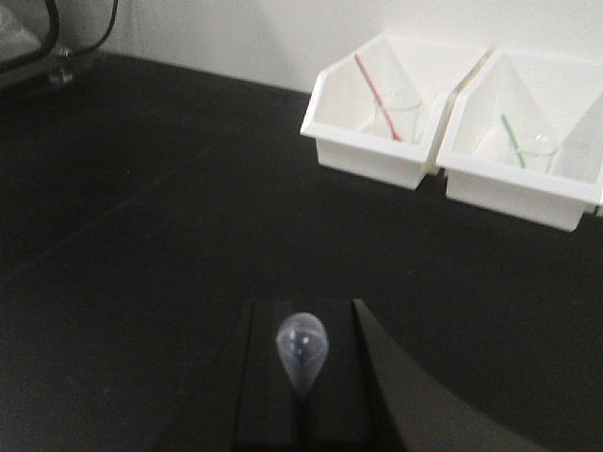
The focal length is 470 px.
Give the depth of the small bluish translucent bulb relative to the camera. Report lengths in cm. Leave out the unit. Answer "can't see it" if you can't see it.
9.4
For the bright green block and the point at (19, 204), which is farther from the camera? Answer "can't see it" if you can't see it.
can't see it
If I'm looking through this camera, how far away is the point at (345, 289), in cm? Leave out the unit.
40.5
